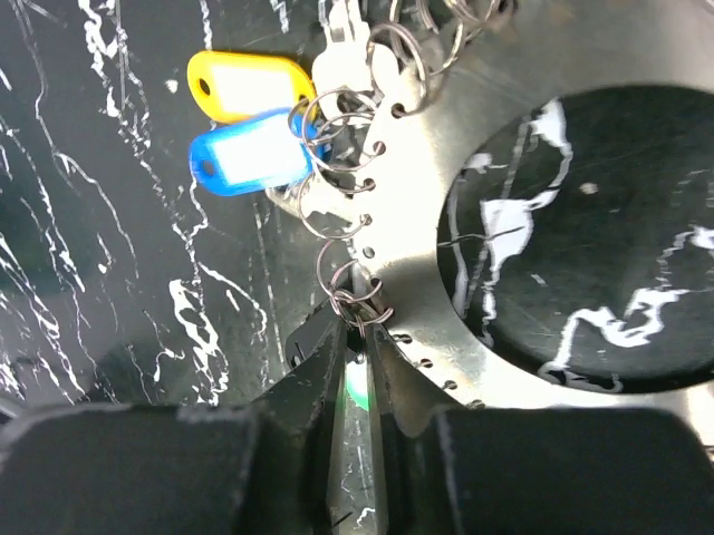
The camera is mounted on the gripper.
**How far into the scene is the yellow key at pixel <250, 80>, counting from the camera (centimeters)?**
Around 13.0 cm

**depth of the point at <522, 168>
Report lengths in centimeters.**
Around 11.2 cm

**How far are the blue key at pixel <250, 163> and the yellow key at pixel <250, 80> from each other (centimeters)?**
Around 2.4 cm

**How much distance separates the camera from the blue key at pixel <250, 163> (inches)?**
Around 5.5 in

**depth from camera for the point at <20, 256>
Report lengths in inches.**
Around 10.6 in

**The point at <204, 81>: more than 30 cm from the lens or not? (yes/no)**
No

